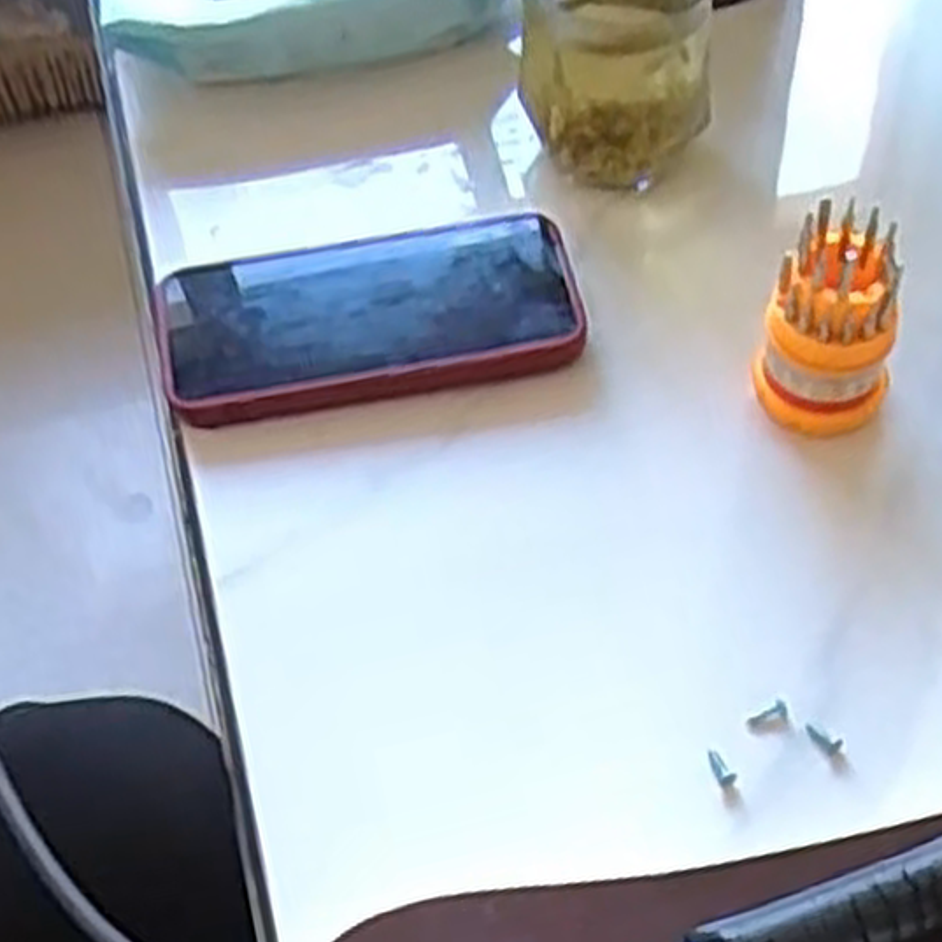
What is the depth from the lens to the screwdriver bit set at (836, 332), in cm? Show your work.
Opposite edges: (853, 203), (802, 435)
True size parallel to the image plane ≈ 8.7 cm
Size in the image = sqrt((853 - 802)^2 + (435 - 203)^2) = 238 px
Focal length ≈ 1330 px
Depth = focal length * true size / size in the image = 1330 * 8.7 / 238 = 48.6 cm
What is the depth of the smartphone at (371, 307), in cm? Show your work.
Opposite edges: (161, 356), (579, 288)
True size parallel to the image plane ≈ 16.8 cm
Size in the image = sqrt((579 - 161)^2 + (356 - 288)^2) = 423 px
Depth = focal length * true size / size in the image = 1330 * 16.8 / 423 = 52.8 cm
